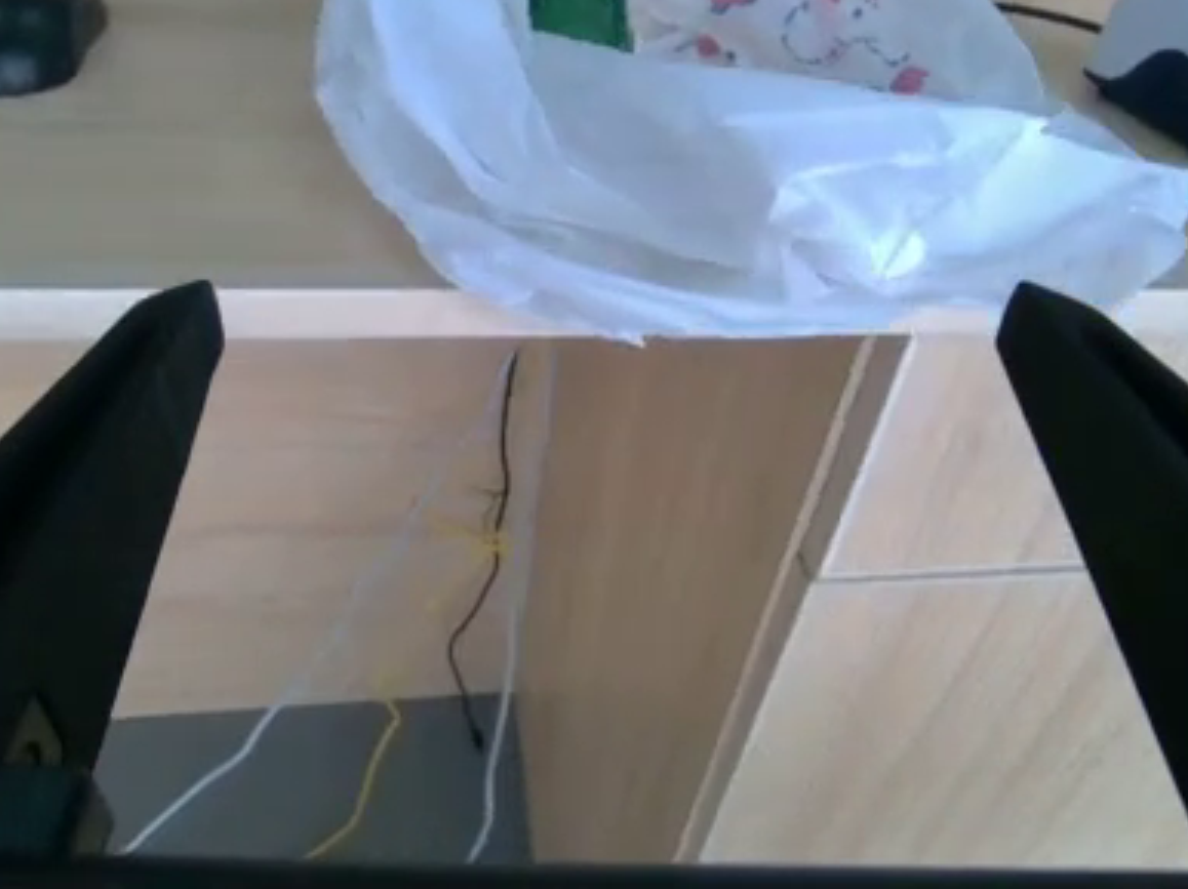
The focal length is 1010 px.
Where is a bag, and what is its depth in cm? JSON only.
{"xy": [807, 16], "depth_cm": 44.0}
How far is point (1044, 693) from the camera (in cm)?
49.3
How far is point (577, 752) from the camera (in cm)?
84.3
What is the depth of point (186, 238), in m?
0.309
